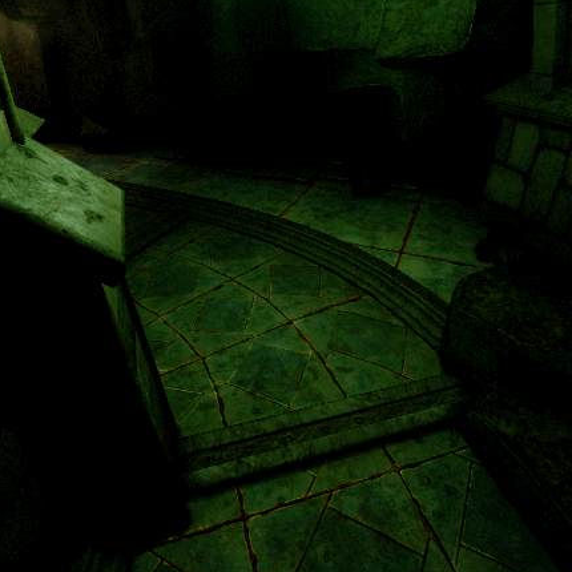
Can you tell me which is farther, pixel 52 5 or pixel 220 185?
pixel 52 5

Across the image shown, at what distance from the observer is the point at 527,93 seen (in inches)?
206

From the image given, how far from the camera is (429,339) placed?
4.65 m

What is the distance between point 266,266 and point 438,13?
4.04 m

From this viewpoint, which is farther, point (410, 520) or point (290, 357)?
point (290, 357)

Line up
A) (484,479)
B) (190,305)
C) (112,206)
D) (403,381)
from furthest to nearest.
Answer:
1. (190,305)
2. (403,381)
3. (484,479)
4. (112,206)

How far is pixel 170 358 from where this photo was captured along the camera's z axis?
4.51 m

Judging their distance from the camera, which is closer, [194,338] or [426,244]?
[194,338]

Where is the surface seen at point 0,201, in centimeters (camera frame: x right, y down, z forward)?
(-108, -33, 162)

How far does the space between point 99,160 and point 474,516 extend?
9.60 m

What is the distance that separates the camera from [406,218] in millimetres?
6789

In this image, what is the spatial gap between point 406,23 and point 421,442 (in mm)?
5196

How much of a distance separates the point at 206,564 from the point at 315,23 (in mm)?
7318

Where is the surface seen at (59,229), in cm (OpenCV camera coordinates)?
(-92, -24, 174)

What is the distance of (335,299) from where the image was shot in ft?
17.6

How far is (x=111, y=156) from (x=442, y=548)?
386 inches

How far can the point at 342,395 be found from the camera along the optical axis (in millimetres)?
4074

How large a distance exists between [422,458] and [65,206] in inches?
124

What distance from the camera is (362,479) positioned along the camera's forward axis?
11.1 ft

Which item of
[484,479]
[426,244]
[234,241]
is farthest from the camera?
[234,241]

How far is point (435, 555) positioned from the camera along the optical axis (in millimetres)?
2951

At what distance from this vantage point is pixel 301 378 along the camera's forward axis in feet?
14.0

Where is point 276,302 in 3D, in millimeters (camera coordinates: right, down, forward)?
(-120, 179, 5317)
